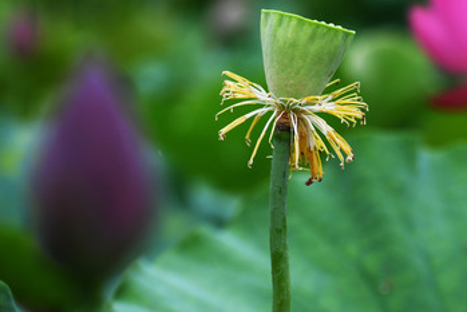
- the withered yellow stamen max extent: 0.06 m.
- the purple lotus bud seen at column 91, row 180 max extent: 0.11 m.
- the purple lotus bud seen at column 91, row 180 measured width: 0.06 m.
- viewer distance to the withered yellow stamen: 0.53 m.
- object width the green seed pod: 0.03 m.
